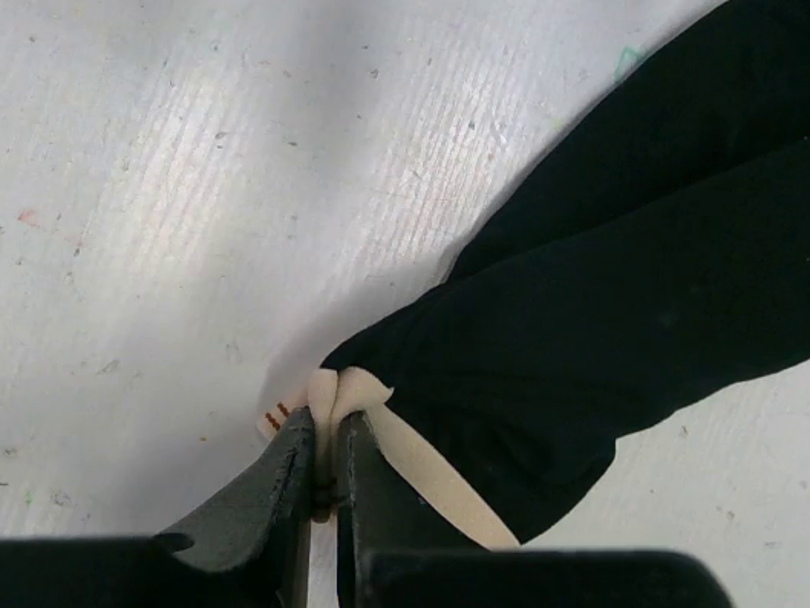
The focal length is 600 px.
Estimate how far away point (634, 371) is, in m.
0.16
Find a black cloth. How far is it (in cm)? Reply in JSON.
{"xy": [659, 268], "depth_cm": 15.9}
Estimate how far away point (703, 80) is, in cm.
17.2
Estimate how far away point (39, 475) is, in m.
0.14
